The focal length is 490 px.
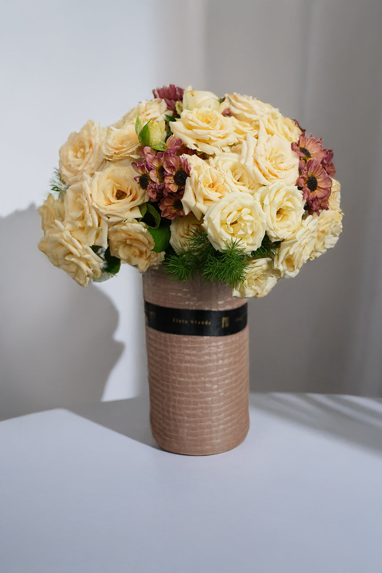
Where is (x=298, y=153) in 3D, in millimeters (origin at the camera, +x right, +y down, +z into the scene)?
(156, -193, 717)

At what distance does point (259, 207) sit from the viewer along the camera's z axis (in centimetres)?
64

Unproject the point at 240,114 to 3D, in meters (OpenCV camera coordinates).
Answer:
(0.07, -0.26, 0.75)

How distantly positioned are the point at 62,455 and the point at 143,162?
1.73ft

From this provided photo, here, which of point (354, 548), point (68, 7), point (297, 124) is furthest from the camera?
point (68, 7)

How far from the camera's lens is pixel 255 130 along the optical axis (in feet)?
2.41

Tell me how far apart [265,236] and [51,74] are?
75cm

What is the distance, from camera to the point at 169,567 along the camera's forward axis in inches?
24.0

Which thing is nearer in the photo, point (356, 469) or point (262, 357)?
point (356, 469)

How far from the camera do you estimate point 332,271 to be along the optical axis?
54.4 inches

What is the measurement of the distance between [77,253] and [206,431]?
372 mm

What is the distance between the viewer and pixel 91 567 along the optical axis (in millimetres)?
612

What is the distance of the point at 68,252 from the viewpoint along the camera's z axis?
0.74 m

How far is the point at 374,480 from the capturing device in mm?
780

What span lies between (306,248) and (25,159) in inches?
30.2

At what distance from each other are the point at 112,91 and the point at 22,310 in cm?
60

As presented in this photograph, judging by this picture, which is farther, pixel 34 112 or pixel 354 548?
pixel 34 112

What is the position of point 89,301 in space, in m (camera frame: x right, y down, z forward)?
(-0.27, 0.04, 1.33)

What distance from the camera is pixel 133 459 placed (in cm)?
86

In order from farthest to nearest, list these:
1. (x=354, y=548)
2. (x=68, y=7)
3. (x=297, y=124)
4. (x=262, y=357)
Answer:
(x=262, y=357)
(x=68, y=7)
(x=297, y=124)
(x=354, y=548)

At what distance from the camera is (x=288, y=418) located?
0.99 m

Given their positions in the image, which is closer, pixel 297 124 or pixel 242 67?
pixel 297 124

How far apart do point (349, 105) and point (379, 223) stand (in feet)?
1.02
